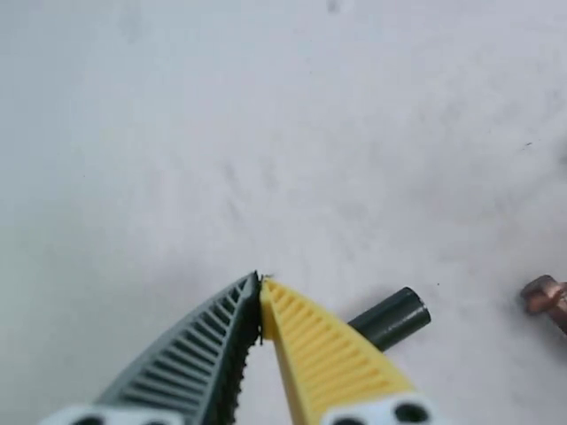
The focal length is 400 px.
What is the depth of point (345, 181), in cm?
19.9
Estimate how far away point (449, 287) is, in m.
0.174
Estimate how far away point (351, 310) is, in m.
0.178
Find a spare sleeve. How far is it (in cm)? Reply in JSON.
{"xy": [393, 318], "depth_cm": 16.3}
